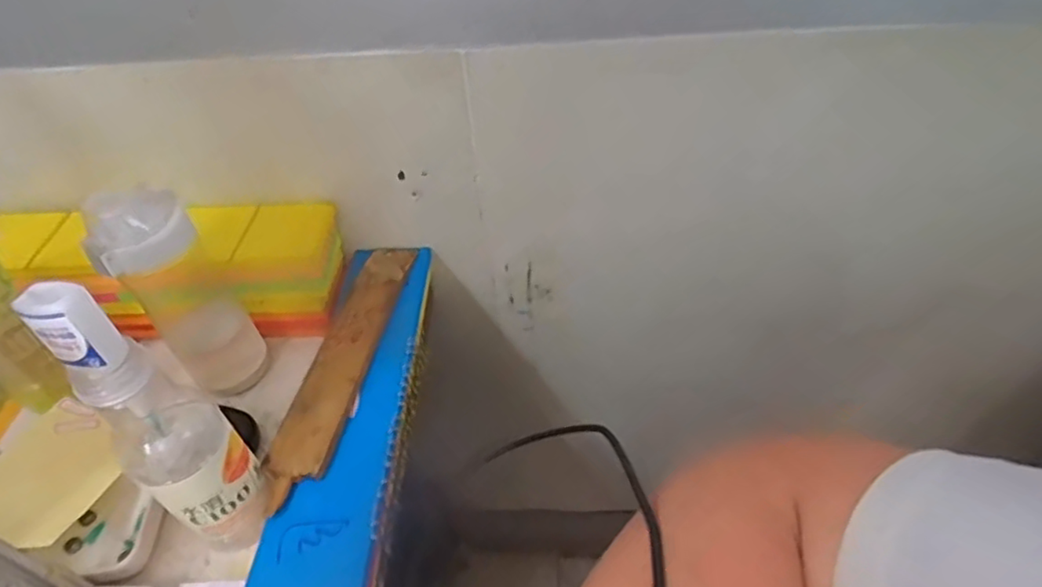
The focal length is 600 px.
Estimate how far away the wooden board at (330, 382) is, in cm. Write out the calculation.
Edge pixels: (388, 248), (272, 514)
Physical size ≈ 24.2 cm
Size in the image = √((388 − 272)² + (514 − 248)²) = 290 px
Distance = focal length × physical size ÷ size in the image = 600 × 24.2 ÷ 290 = 50.1 cm
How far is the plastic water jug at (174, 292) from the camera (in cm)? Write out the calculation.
Edge pixels: (112, 191), (234, 395)
Physical size ≈ 19.0 cm
Size in the image = √((234 − 112)² + (395 − 191)²) = 238 px
Distance = focal length × physical size ÷ size in the image = 600 × 19.0 ÷ 238 = 47.9 cm
